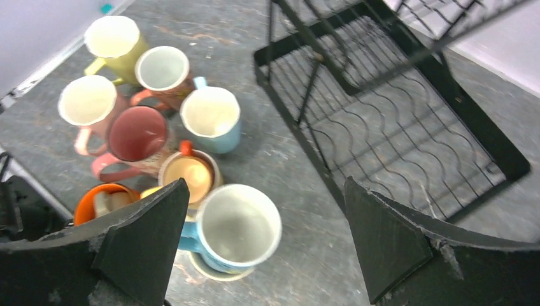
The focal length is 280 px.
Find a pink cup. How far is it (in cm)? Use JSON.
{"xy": [141, 141], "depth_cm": 39.7}
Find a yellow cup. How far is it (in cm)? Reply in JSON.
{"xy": [115, 41], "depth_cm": 44.1}
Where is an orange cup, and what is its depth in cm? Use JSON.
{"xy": [85, 213], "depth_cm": 39.4}
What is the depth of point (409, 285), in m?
0.082
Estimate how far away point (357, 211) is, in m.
0.127
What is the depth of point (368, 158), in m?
0.477
